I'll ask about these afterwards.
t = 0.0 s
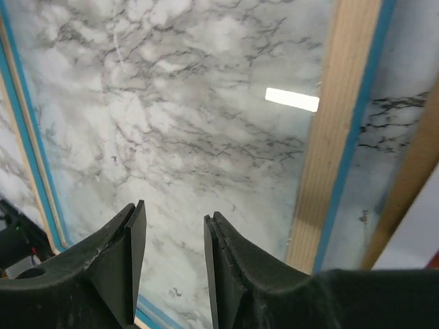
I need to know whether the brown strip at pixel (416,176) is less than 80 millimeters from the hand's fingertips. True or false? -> False.
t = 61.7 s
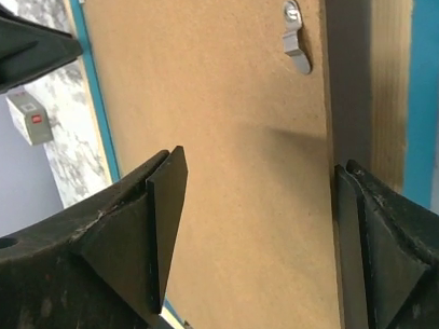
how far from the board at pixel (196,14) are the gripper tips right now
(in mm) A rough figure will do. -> Approximately 84 millimeters.
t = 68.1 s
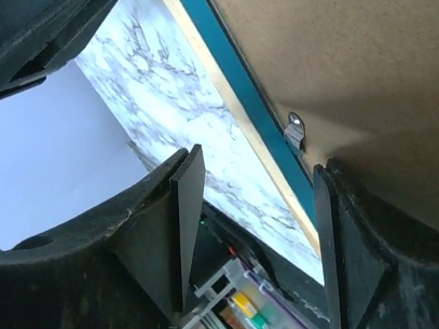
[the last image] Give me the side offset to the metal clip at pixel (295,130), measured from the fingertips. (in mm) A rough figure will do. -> 13 millimeters to the right.
